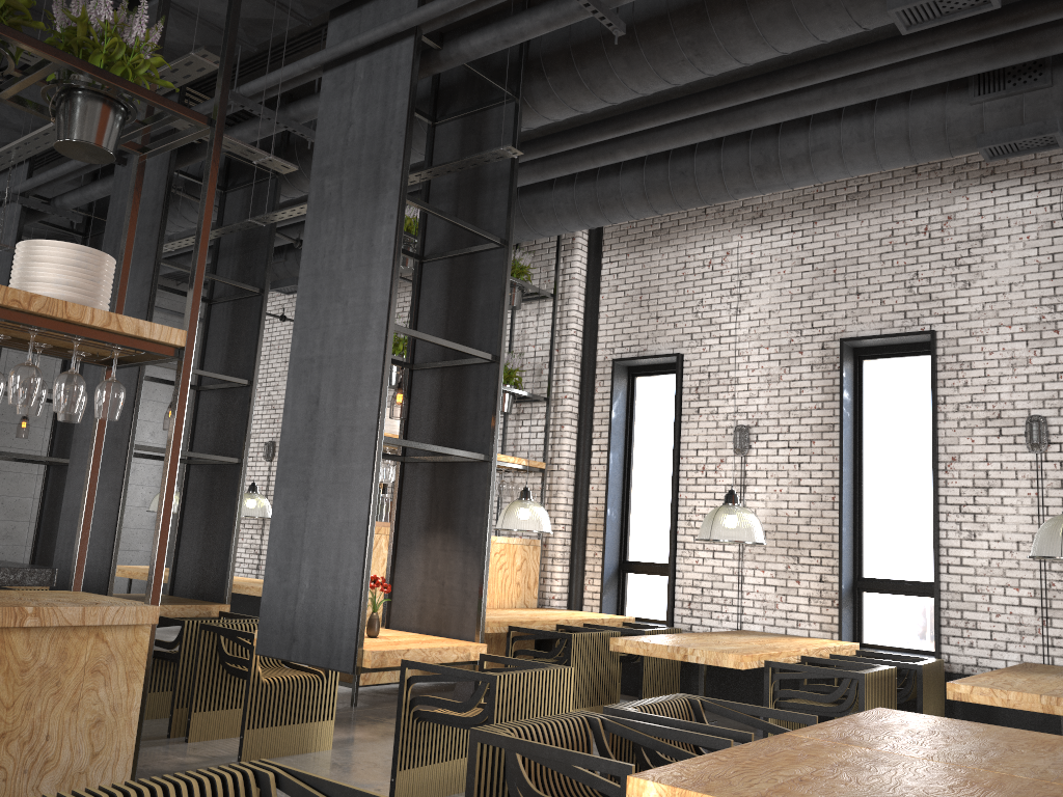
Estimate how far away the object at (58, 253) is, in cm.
340.9
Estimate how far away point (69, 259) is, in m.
3.380
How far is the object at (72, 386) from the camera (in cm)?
350.8
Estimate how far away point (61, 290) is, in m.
3.365
